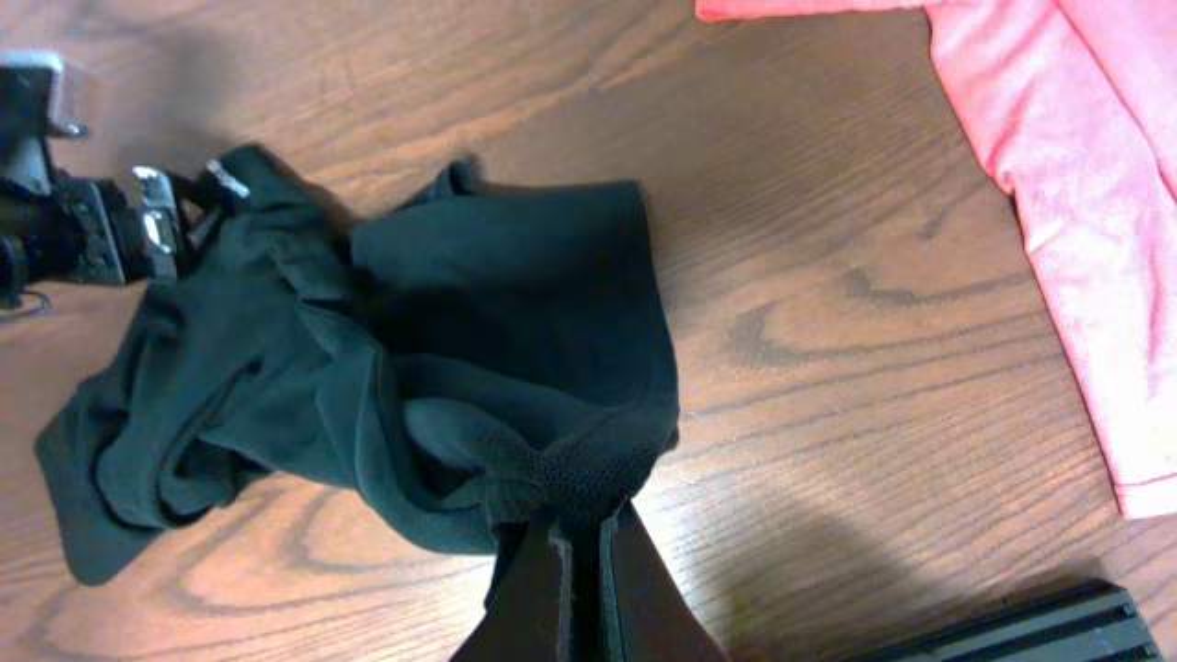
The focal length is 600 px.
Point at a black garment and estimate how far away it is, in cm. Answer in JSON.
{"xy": [512, 357], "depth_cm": 37.9}
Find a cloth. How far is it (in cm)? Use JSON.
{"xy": [1056, 67], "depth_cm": 36.0}
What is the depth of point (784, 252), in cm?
37.6
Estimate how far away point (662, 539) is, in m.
0.36
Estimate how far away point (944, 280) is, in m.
0.36
